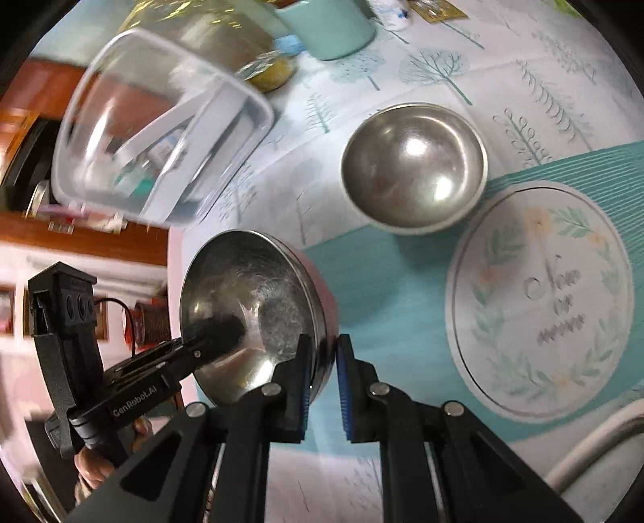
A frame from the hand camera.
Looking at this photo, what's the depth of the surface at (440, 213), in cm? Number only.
14.8

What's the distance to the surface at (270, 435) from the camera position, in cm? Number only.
6.6

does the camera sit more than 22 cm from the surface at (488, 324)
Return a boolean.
false

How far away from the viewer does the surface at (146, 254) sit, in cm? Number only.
96.8

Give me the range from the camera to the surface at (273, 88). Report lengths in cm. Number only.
32.1

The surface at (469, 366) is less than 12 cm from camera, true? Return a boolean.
false

